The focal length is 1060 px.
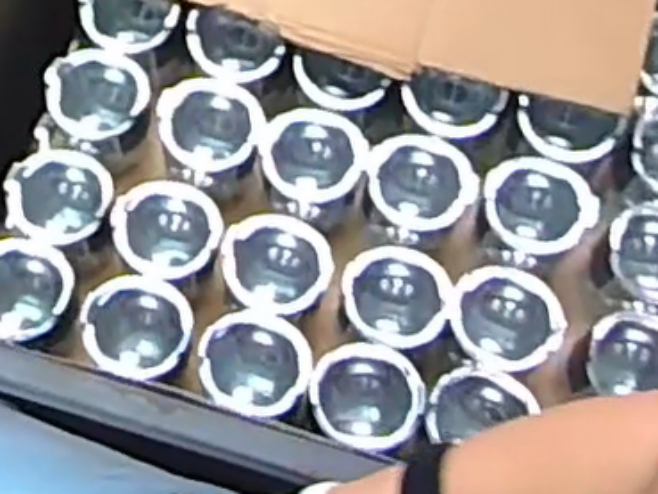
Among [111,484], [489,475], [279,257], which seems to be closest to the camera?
[489,475]

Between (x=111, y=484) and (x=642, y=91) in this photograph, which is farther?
(x=642, y=91)

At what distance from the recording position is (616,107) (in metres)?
0.929

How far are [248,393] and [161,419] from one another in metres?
0.245

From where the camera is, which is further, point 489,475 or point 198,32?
point 198,32

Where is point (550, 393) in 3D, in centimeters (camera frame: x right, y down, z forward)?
(19.0, 12.7, 94.5)

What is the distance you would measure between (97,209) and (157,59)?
0.519 ft

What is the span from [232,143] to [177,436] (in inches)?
15.27

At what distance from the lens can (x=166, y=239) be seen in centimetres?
90.1

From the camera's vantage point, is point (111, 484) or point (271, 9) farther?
point (271, 9)

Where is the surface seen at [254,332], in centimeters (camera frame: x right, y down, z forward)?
(-5.9, 6.7, 83.6)

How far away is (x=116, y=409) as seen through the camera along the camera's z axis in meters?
0.602

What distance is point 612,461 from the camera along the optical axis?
16.68 inches

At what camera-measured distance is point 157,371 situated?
804 millimetres

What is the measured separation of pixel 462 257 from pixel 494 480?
51.7 cm

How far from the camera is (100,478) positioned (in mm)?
664

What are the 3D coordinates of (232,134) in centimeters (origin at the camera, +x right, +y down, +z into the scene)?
(-8.4, -9.8, 93.1)

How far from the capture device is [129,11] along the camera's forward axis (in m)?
0.950

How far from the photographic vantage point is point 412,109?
3.026ft

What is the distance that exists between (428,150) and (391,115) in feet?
0.188

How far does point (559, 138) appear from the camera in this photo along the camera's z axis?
0.945m

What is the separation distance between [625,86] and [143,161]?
424mm

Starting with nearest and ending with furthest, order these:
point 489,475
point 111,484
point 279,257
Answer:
point 489,475
point 111,484
point 279,257
